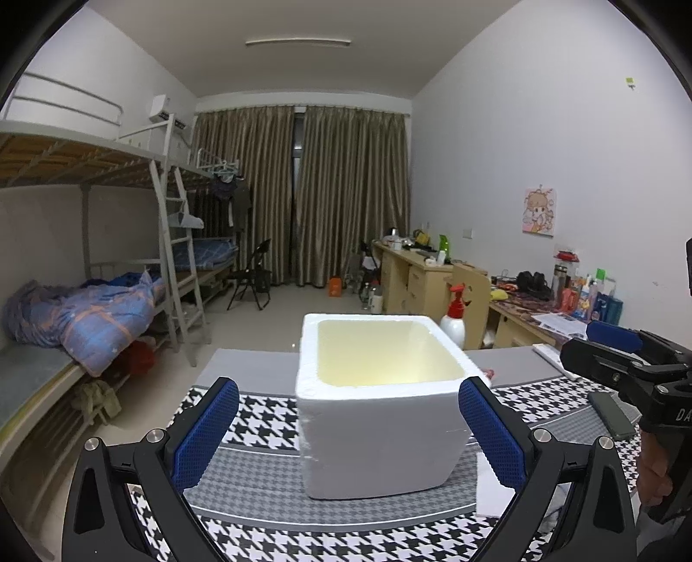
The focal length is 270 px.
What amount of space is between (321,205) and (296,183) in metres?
0.551

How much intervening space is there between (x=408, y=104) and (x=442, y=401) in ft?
14.863

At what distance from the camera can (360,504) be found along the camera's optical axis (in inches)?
9.33

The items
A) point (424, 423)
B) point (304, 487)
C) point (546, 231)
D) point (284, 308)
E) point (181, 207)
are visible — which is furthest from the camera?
point (284, 308)

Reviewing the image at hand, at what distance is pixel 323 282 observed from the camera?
3890 mm

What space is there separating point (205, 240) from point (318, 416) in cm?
374.9

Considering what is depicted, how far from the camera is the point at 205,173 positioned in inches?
85.28

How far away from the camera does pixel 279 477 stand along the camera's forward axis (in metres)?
0.265

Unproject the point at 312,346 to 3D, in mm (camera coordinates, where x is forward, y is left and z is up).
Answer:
(267, 36, -47)

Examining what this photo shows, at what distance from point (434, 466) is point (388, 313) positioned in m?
2.709

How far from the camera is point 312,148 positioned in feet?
11.038

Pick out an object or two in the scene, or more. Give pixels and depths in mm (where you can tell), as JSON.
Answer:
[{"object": "houndstooth tablecloth", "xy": [268, 415], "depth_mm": 375}, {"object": "white foam box", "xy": [376, 407], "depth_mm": 197}, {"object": "dark phone", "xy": [611, 415]}]

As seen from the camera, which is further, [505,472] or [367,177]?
[367,177]

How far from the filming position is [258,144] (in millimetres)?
3232

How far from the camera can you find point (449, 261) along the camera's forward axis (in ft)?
6.988

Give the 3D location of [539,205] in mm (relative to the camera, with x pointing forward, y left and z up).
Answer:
(1299, -1225, 612)

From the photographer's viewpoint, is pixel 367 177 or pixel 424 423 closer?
pixel 424 423

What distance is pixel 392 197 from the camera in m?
3.707
